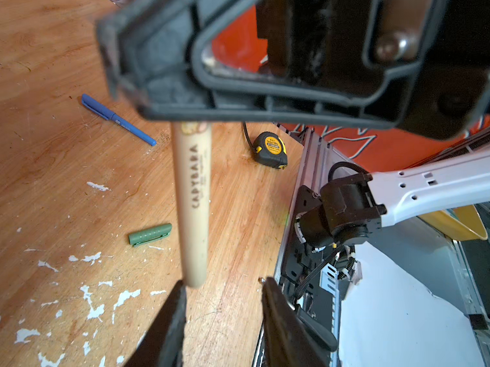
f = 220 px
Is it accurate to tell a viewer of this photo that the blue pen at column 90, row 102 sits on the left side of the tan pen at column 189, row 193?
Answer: yes
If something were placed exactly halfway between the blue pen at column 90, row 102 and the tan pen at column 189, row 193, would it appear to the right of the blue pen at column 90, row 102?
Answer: yes
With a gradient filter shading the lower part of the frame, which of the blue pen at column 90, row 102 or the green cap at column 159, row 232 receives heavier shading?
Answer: the green cap
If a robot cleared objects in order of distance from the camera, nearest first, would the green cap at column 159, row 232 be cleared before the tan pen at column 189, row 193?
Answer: no
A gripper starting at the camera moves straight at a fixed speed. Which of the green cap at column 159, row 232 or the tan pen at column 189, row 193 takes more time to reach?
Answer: the green cap
